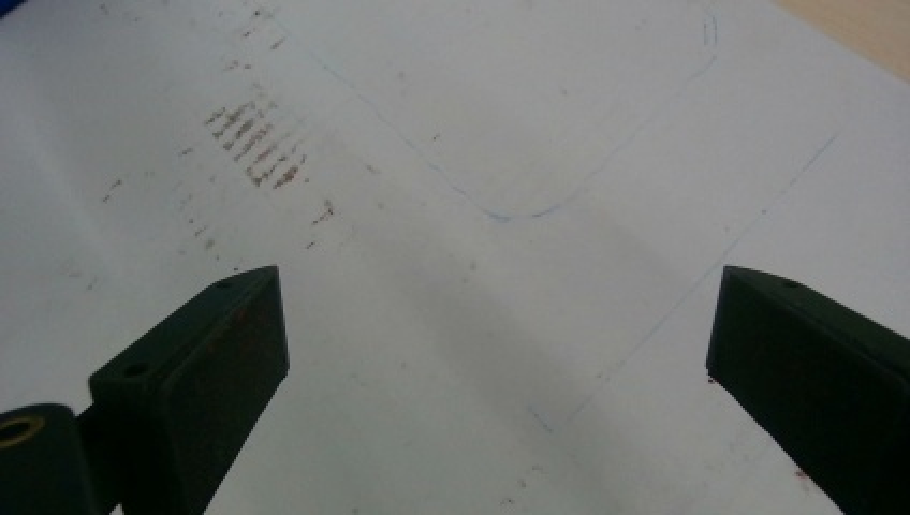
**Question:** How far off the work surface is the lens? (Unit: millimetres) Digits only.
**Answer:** 218

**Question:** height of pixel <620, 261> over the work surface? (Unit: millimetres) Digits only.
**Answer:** 0

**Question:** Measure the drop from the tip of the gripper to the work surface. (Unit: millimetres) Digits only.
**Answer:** 109

